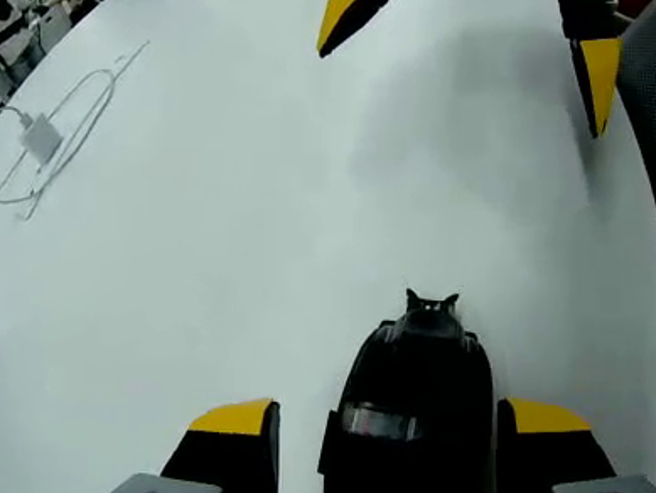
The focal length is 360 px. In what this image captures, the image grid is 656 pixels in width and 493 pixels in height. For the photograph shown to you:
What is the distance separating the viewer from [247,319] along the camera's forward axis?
0.641ft

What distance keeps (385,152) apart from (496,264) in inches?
4.03

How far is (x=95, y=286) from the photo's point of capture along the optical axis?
0.236 meters

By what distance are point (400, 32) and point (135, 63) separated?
36.6cm

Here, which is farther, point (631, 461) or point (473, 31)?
point (473, 31)

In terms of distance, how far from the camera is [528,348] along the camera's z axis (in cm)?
15.3

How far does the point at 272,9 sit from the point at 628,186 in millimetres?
430

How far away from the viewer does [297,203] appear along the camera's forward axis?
22.3 cm

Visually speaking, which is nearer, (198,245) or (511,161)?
(511,161)

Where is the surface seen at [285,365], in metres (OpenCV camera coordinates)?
(-0.024, 0.061, 0.179)

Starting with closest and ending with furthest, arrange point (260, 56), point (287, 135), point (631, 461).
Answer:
point (631, 461) < point (287, 135) < point (260, 56)

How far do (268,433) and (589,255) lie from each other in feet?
0.613

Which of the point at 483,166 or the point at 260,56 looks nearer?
the point at 483,166

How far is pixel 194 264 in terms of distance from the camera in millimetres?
221

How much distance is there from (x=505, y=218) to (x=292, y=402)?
15.5 cm

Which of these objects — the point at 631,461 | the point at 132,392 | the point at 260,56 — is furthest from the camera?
the point at 260,56

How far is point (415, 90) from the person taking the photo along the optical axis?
250mm

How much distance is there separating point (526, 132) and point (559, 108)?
1.74 inches

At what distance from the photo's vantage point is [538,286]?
6.49 inches

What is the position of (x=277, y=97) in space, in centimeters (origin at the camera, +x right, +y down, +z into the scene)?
(-4.6, -12.3, 27.9)

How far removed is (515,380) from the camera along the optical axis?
14.8 cm

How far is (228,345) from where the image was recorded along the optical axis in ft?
0.628

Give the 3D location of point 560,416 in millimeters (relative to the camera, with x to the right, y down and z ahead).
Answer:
(63, 50, 77)
